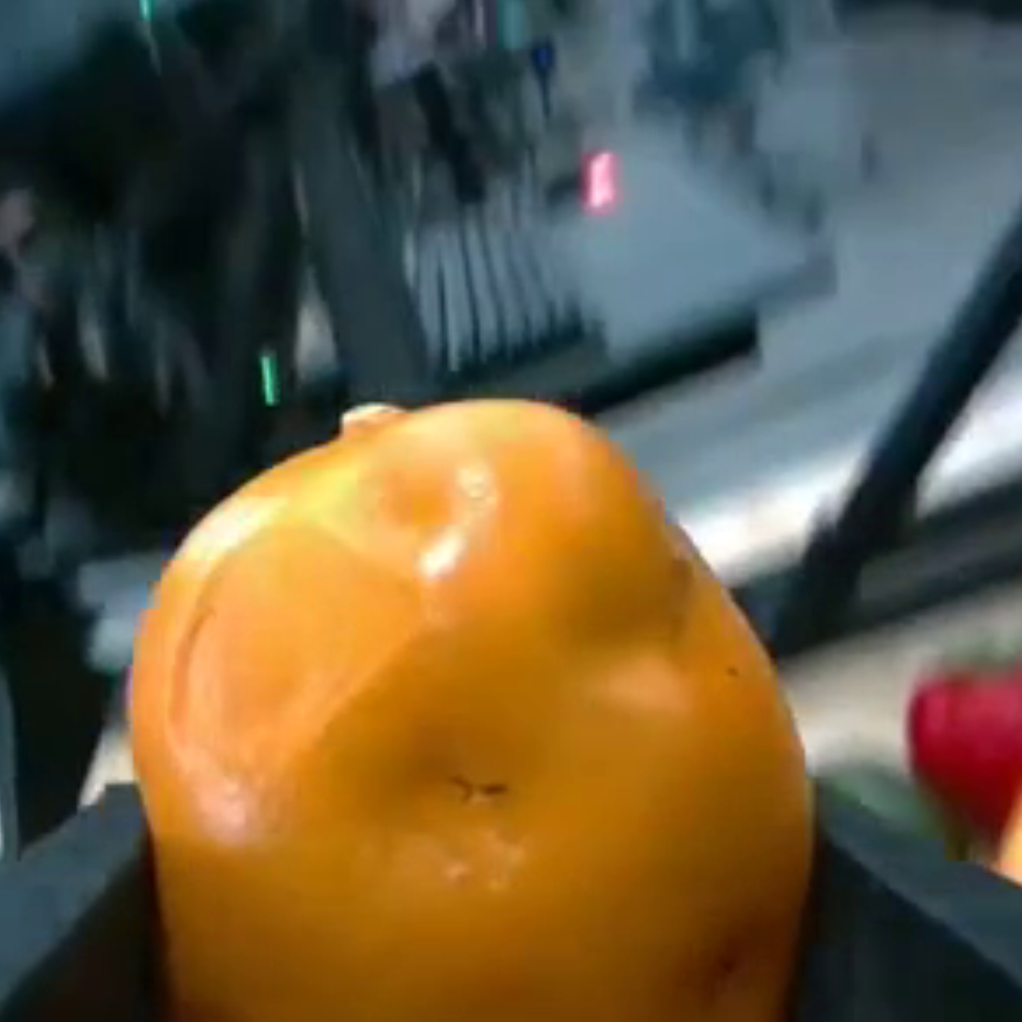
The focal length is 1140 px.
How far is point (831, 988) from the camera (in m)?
0.090
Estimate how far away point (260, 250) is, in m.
0.297
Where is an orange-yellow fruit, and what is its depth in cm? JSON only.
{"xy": [470, 747], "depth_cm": 8.4}
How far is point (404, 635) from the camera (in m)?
0.085
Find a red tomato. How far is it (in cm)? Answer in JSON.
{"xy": [1013, 708], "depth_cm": 38.2}
